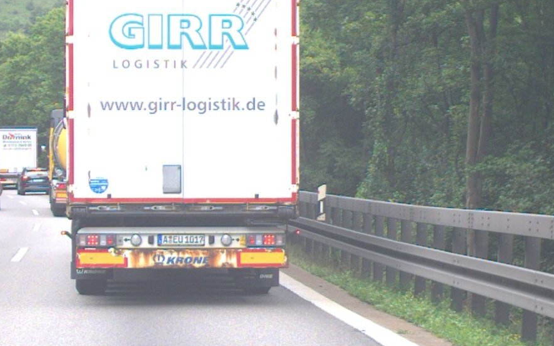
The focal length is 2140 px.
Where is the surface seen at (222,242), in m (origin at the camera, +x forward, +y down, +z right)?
(23.15, 0.75, -0.60)

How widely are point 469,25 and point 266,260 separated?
99.3ft

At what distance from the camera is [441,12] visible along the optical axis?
5300 centimetres

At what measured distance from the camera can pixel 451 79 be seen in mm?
51824

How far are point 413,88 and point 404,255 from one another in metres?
31.0

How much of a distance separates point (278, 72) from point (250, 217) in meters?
1.96

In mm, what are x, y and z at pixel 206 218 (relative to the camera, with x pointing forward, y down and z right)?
(26520, 567, -875)

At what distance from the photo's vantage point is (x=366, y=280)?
27.7m

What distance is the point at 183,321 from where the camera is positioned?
67.7 feet

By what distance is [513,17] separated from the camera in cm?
4658

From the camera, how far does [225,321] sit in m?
20.6

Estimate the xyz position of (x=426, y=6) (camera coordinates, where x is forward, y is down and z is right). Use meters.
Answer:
(56.72, -4.35, 3.95)

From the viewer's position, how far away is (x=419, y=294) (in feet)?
77.0

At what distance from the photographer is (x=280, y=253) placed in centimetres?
2294

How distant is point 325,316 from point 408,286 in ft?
15.4

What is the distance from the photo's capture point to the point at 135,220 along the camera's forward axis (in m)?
23.9

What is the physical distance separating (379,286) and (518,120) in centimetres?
2214

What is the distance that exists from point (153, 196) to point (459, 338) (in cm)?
463
